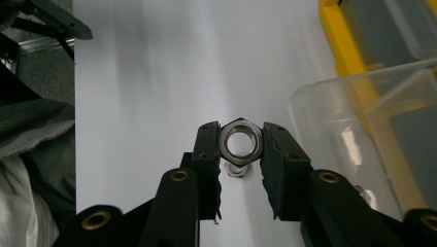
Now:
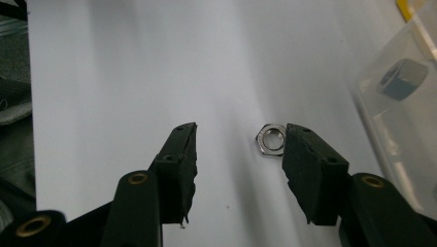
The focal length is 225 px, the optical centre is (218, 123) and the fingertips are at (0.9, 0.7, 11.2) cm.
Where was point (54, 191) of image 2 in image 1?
[88, 194]
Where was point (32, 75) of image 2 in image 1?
[76, 102]
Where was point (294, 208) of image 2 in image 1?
[260, 208]
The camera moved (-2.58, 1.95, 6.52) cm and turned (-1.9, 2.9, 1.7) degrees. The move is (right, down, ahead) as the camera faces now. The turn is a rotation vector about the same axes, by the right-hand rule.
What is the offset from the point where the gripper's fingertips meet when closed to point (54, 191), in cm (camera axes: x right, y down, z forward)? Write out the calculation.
Same point in image 1: (88, 194)
Lens distortion: small
Corrected for the turn = (88, 194) rotated by (1.9, -2.9, -1.7) degrees = (76, 192)
Shift in x = 76 - 54 = 22 px
Pixels from centre = 76 - 218 = -142 px
Depth = (focal length × move right - pixels from centre × move ahead) / shift = (225 × (-2.58) - (-142) × 6.52) / 22 = (-580.5 - (-925.84)) / 22 = 345.34 / 22 = 15.7 cm
Right of the camera ≈ -11.6 cm
Down from the camera ≈ 4.9 cm
From the fingertips = (right, down, depth) - fingertips = (-11.6, 4.9, 15.7) - (0.9, 0.7, 11.2) = (-12.5, 4.2, 4.5) cm
Between the fingers? no
